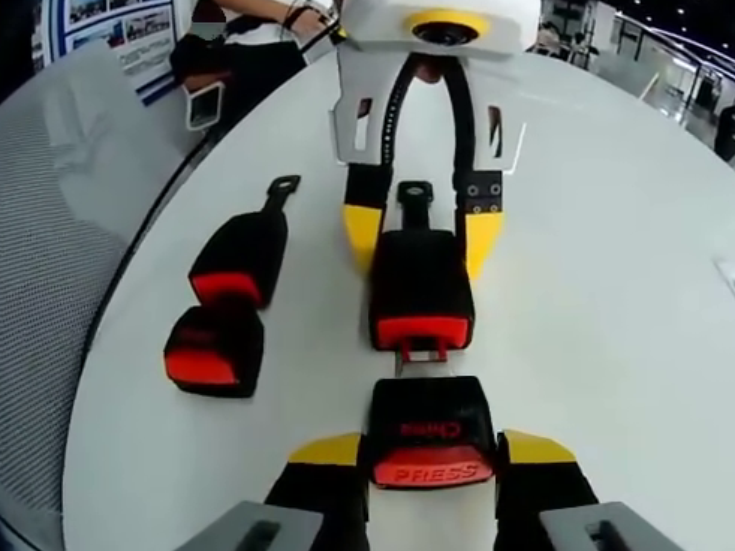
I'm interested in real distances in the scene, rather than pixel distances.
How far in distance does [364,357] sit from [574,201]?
238 mm

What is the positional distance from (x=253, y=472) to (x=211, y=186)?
290 mm

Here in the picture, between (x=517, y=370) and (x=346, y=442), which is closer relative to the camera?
(x=346, y=442)

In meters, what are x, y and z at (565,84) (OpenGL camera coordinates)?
(0.513, 0.553, -0.639)

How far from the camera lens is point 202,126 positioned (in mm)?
1549

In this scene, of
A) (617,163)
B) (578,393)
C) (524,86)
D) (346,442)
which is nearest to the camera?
(346,442)

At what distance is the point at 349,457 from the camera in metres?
0.09

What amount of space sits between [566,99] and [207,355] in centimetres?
74.9

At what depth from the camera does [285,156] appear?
33.5 cm

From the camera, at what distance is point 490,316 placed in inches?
6.68

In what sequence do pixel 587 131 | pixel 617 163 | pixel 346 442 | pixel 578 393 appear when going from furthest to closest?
1. pixel 587 131
2. pixel 617 163
3. pixel 578 393
4. pixel 346 442

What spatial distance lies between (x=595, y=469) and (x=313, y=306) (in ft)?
0.58

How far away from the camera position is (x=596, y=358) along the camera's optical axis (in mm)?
142

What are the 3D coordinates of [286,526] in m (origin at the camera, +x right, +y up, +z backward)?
(-0.021, -0.054, -0.052)

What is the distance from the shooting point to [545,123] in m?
0.38

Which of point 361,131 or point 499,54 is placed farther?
point 361,131

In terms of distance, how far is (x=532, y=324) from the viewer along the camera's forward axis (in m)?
0.16

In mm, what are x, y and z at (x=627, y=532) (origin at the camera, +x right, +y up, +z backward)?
(51, -53, -31)

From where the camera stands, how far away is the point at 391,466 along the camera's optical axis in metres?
0.10

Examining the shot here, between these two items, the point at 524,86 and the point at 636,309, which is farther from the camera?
the point at 524,86

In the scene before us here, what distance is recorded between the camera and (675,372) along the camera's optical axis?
0.12 meters

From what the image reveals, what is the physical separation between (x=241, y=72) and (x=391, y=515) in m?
1.24

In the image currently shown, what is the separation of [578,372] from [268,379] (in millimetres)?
167
